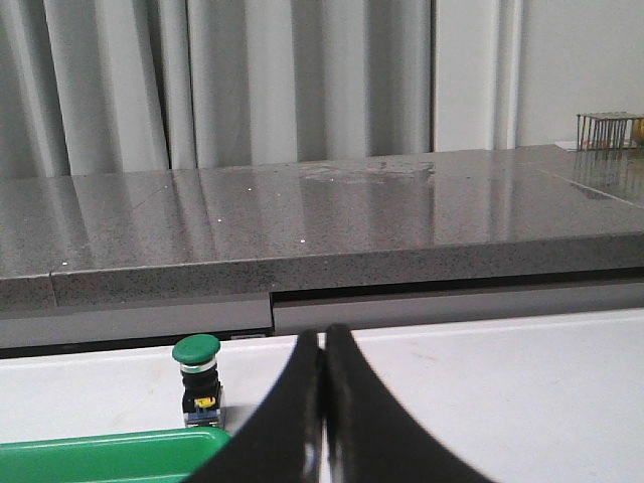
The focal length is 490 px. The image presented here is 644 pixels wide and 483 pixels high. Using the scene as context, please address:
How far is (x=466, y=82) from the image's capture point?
107.3 centimetres

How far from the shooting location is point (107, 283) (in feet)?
1.73

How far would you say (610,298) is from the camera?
57.0cm

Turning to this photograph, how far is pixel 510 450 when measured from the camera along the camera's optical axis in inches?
14.86

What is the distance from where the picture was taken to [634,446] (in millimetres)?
374

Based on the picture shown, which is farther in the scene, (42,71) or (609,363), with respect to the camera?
(42,71)

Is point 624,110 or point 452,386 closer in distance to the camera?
point 452,386

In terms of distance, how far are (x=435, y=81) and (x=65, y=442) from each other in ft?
3.15

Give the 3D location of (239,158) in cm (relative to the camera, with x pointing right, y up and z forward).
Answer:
(-18.4, 16.6, 115.4)

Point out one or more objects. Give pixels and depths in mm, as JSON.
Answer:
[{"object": "green button", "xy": [198, 377], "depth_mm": 398}]

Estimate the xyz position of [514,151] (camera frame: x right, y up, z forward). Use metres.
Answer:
(0.418, 0.167, 1.064)

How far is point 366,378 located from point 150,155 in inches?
43.26

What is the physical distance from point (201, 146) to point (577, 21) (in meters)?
0.84

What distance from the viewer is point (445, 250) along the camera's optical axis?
1.740 feet

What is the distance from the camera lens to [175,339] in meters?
0.57

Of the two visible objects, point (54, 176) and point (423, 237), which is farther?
point (54, 176)

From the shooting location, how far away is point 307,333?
11.0cm

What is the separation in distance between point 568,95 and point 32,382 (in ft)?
3.64
